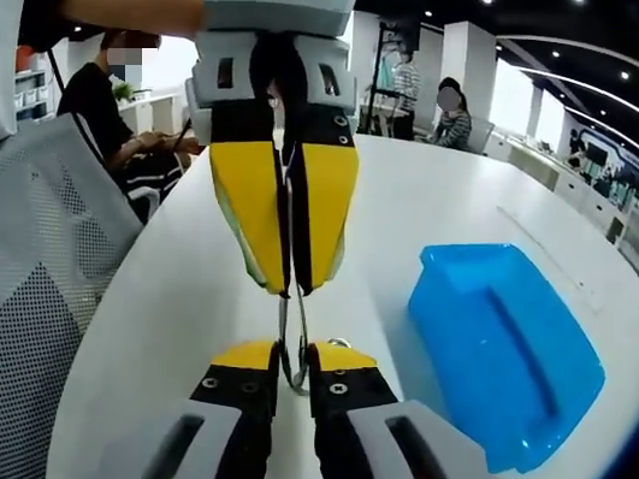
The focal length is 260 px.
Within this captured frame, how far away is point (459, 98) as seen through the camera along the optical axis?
5.599 ft

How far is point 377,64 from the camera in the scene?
5.162 ft

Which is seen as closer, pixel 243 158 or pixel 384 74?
pixel 243 158

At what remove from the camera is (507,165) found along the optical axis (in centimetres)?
83.4

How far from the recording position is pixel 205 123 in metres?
0.078

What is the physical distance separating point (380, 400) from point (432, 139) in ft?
8.107

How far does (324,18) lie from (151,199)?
2.228 ft

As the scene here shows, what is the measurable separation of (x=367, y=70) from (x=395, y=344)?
183.07 inches

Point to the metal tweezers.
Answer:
(283,320)

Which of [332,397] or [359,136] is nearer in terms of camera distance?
[332,397]

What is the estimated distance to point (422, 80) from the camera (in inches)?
144.31

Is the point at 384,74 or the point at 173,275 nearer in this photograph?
the point at 173,275

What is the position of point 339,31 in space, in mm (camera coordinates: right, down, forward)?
(14, -111, 104)

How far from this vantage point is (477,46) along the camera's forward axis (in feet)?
8.604

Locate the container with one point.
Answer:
(512, 355)

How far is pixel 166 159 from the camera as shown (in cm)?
80.6

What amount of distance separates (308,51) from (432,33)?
525.9 centimetres

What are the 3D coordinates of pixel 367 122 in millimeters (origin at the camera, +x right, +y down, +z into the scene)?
(404, -937, 1874)

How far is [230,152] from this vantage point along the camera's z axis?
72mm
